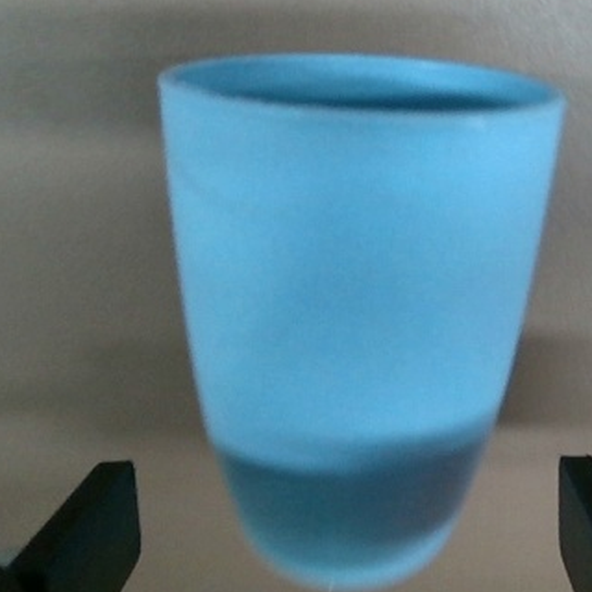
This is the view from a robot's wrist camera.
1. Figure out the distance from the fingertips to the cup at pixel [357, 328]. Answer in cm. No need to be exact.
Approx. 6 cm
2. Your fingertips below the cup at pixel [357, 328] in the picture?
Yes
